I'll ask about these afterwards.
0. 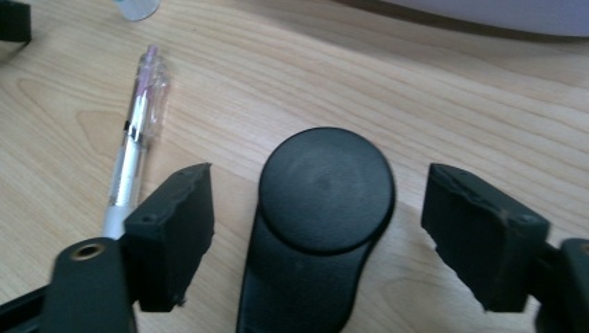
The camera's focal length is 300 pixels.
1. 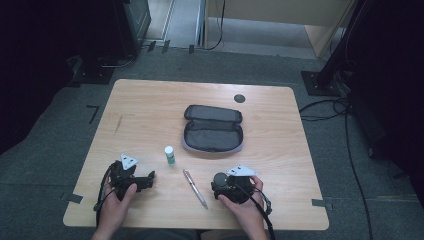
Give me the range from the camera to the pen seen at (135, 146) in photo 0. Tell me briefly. From the lens, the pen seen at (135, 146) in photo 0 is about 13.7 cm away.
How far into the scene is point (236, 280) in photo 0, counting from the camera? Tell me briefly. Point (236, 280) in photo 0 appears at a camera distance of 11.3 cm.
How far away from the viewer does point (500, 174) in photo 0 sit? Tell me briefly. Point (500, 174) in photo 0 appears at a camera distance of 11.5 cm.
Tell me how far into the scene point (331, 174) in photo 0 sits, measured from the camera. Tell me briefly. Seen from the camera, point (331, 174) in photo 0 lies at a depth of 10.7 cm.
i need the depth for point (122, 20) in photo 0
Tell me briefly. In camera coordinates, point (122, 20) in photo 0 has a depth of 19.3 cm.
